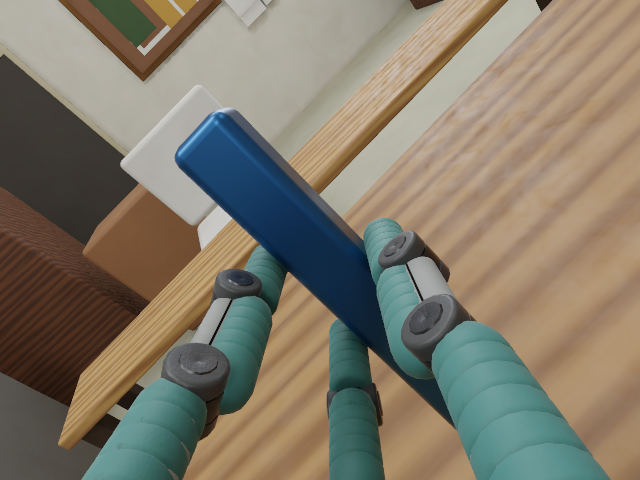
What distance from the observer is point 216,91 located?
487.7 centimetres

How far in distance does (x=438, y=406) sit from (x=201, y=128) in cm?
14.3

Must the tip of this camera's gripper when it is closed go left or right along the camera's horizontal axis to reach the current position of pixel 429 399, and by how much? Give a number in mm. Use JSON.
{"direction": "right", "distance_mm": 40}

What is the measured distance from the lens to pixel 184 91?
15.657 feet

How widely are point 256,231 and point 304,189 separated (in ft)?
0.075

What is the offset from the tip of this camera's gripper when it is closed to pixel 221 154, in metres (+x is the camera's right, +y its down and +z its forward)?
(-0.038, -0.049, -0.024)

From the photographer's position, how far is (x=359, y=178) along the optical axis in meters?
2.831

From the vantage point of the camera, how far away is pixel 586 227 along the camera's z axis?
1.185ft

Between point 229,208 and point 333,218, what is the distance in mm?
38

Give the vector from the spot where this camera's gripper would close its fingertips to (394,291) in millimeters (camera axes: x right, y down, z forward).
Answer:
(14, -7, -54)

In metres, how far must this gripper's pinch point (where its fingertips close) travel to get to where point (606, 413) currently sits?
0.216

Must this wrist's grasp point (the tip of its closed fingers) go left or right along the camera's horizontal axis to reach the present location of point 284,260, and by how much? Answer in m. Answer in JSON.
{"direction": "left", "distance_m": 0.018}

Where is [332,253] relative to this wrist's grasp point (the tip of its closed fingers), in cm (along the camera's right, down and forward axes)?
(-0.1, -1.5, -1.2)

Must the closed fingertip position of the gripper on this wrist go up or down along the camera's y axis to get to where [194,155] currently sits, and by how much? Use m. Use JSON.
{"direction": "up", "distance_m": 0.048}

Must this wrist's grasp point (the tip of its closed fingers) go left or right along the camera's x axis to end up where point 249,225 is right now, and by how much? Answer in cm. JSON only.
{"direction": "left", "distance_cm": 3.0}

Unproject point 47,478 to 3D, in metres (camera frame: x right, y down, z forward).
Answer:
(-1.351, 1.182, 2.112)

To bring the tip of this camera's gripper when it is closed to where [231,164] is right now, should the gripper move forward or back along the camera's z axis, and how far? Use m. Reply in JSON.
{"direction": "back", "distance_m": 0.023}

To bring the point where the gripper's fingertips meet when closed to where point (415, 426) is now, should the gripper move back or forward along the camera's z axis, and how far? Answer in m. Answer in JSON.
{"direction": "forward", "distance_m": 0.181}

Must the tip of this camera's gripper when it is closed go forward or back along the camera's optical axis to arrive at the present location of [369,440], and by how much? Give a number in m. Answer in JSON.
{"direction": "back", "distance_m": 0.041}

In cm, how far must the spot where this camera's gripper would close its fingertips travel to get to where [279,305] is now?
47.4
